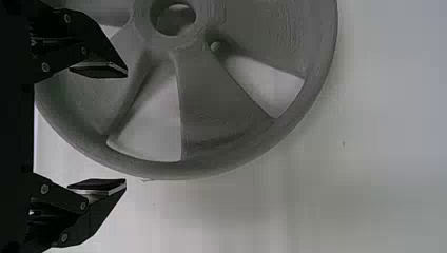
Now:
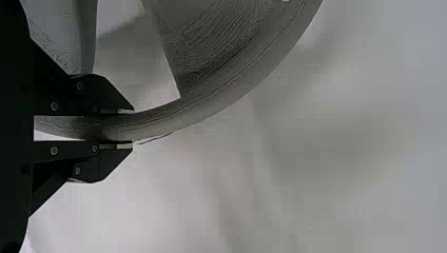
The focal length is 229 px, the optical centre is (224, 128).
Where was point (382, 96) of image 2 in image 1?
[416, 218]
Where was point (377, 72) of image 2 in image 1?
[417, 192]
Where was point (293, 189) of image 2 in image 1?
out of view
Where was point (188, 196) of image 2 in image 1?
out of view
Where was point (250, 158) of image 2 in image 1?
[264, 239]
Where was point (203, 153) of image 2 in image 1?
[220, 219]
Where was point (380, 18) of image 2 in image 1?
[431, 140]
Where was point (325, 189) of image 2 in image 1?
out of view
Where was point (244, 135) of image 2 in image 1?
[264, 214]
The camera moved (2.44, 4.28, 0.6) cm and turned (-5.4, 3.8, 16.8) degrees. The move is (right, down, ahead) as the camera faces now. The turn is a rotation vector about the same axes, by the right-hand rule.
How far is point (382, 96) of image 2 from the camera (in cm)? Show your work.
Same point in image 1: (416, 218)
Lens distortion: small
With the camera's turn undone = (416, 218) rotated by (5.4, -3.8, -16.8) degrees = (401, 138)
Parallax in y = 138 − 96 = 42 px
Pixels from centre = 138 − 128 = 10 px
Depth = (focal length × move down − pixels from centre × move ahead) / parallax = (229 × 4.28 − 10 × 0.6) / 42 = (980.12 − 6) / 42 = 974.12 / 42 = 23.2 cm
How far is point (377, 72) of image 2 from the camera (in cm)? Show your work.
Same point in image 1: (417, 192)
Lens distortion: small
With the camera's turn undone = (417, 192) rotated by (5.4, -3.8, -16.8) degrees = (397, 115)
Parallax in y = 115 − 72 = 43 px
Pixels from centre = 115 − 128 = -13 px
Depth = (focal length × move down − pixels from centre × move ahead) / parallax = (229 × 4.28 − (-13) × 0.6) / 43 = (980.12 − (-7.8)) / 43 = 987.92 / 43 = 23.0 cm
